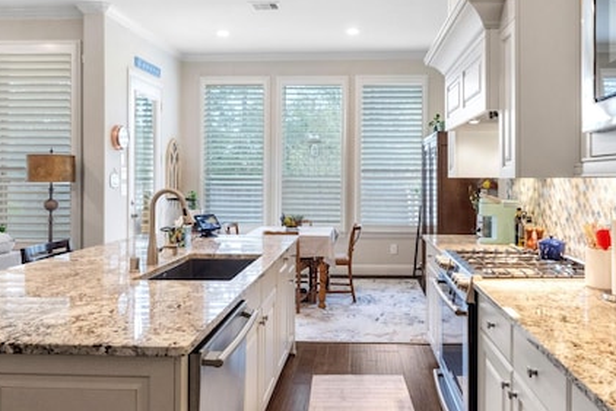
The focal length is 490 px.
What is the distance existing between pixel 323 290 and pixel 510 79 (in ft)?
11.8

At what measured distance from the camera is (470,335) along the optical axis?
2.16 meters

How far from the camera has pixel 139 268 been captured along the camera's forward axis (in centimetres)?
247

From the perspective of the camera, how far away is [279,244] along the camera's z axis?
11.3ft

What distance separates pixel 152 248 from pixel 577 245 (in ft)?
7.11

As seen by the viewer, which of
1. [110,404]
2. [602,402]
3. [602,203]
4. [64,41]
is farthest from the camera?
[64,41]

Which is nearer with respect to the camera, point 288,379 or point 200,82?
point 288,379

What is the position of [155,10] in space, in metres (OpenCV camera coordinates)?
(-1.61, -2.07, 5.22)

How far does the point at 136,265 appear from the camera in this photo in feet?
7.98

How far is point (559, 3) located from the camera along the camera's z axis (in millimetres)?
1996

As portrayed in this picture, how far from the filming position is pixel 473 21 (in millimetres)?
2368

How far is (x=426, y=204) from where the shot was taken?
5657 mm

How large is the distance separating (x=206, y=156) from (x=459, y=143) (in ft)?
14.7

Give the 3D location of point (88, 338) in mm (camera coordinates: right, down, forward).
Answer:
(-616, 373, 1461)

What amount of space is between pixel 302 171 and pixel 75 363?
5.60 m

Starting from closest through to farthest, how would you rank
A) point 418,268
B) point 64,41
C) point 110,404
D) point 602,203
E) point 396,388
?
point 110,404, point 602,203, point 396,388, point 64,41, point 418,268

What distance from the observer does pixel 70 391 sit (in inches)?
57.4

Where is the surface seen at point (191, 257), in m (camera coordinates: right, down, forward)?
(-0.67, 0.29, 2.93)

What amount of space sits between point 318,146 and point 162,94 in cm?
218

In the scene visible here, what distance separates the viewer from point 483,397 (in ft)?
6.89

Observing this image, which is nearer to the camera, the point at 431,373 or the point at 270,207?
the point at 431,373

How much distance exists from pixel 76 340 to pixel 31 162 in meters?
4.12

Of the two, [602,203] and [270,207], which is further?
[270,207]
